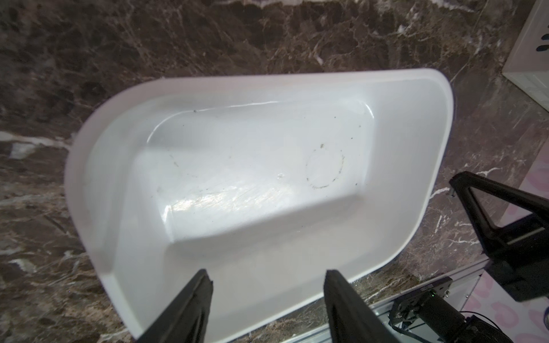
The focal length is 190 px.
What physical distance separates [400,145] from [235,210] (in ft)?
0.546

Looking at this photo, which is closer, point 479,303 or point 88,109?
point 88,109

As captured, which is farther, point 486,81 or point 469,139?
point 469,139

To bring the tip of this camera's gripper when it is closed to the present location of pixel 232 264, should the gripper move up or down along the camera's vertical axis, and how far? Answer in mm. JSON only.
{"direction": "down", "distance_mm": 33}

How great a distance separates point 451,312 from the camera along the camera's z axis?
1.280 feet

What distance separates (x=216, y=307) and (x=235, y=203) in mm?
77

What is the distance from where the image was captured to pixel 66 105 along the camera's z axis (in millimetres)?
112

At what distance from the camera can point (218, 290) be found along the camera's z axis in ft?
0.536

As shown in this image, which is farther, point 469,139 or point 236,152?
point 469,139

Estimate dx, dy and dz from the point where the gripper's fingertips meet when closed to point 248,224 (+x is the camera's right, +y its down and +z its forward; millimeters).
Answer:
(-19, -2, 91)

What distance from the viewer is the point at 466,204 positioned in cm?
21.2

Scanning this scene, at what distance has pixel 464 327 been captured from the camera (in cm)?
37.1

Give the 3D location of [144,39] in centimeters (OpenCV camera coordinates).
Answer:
(-7.4, -7.4, 11.5)

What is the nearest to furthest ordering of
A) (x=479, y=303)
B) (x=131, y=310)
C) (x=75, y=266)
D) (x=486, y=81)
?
(x=131, y=310) < (x=75, y=266) < (x=486, y=81) < (x=479, y=303)

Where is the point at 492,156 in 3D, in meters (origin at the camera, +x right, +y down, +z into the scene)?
(0.386, -0.023, 0.330)

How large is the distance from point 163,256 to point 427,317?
541 millimetres

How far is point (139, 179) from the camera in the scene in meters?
0.138

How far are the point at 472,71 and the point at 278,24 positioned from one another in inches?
10.32

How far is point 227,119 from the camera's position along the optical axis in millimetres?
144

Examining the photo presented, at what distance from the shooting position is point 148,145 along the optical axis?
13.4cm

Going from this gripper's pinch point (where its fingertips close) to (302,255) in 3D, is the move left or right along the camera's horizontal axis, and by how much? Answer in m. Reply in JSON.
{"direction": "right", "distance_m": 0.035}

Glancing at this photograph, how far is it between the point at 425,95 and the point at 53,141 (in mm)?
250

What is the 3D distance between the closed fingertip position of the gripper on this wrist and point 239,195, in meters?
0.086

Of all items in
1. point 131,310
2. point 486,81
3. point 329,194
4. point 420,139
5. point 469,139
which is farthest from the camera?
point 469,139

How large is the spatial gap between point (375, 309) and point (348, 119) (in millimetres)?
360

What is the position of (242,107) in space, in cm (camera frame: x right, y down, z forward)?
(-1.9, -4.5, 14.5)

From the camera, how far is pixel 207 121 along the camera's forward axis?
140 millimetres
